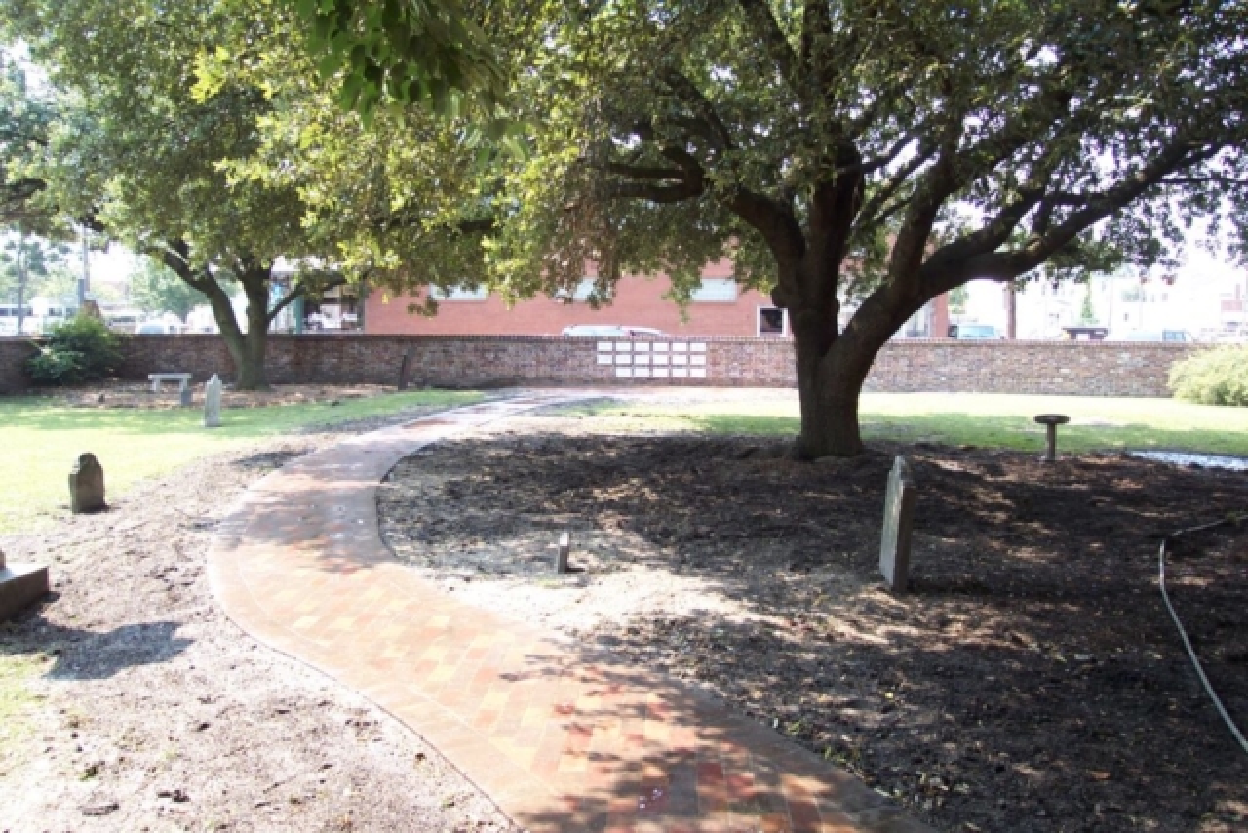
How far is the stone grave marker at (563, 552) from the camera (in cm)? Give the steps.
Edges: (563, 531), (561, 573)
Physical span parallel to the image plane ≈ 30.1 cm
Span in pixels = √((563 − 561)² + (573 − 531)²) = 42 px
Focal length ≈ 940 px
Depth = focal length × physical span / span in pixels = 940 × 30.1 / 42 = 673.7 cm
